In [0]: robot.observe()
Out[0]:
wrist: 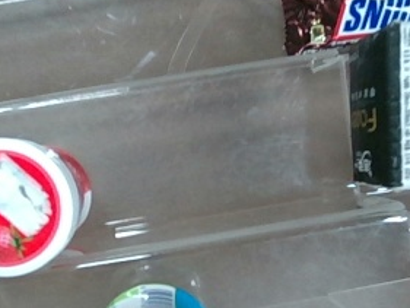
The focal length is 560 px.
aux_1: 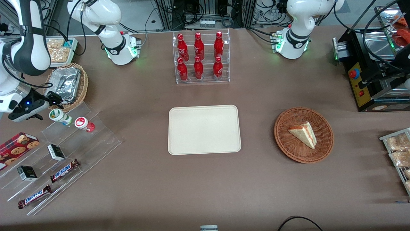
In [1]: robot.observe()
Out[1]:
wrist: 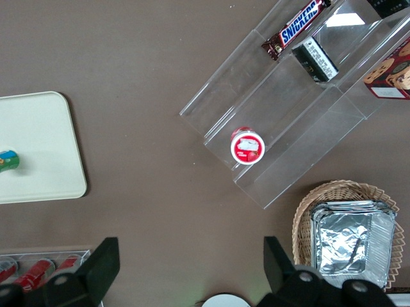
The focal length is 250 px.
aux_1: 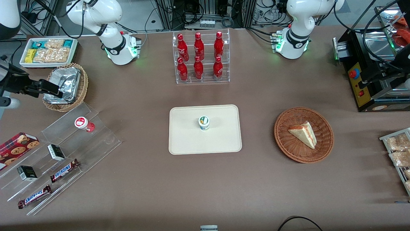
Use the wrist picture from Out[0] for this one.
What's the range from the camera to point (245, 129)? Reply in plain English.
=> The camera is 0.336 m from point (245, 129).
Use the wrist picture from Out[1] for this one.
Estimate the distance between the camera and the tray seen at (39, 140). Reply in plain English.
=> Estimated at 0.602 m.
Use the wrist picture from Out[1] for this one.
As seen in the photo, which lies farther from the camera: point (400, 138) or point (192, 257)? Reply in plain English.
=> I'd go with point (192, 257).
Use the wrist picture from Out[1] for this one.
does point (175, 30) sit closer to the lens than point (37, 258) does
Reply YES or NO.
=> YES
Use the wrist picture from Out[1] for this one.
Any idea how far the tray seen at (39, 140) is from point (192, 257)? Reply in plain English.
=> I get 0.489 m.
